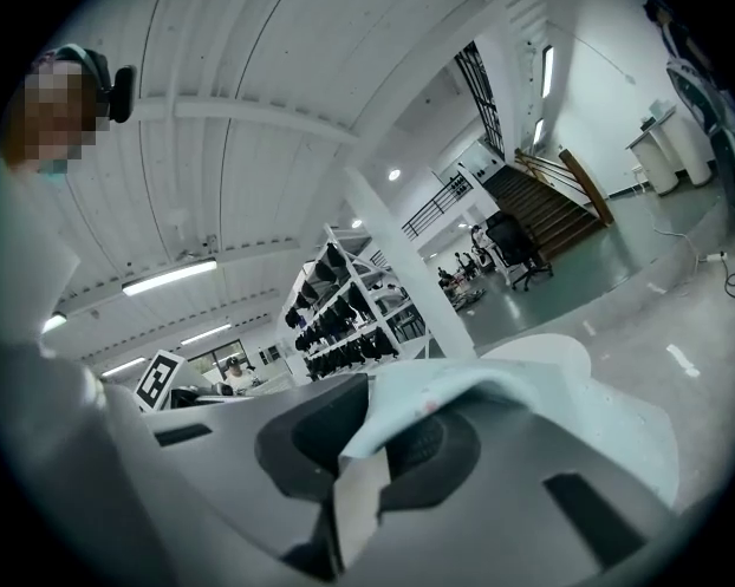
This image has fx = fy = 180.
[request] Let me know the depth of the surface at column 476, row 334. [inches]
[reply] Around 78.2 in.
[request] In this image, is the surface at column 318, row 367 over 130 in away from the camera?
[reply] No.
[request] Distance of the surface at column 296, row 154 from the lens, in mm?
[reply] Around 1545 mm.
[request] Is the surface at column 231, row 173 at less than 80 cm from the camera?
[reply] No.
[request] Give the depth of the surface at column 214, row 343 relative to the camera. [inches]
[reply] Around 180.4 in.
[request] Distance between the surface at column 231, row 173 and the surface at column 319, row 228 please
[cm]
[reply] Around 141.2 cm.
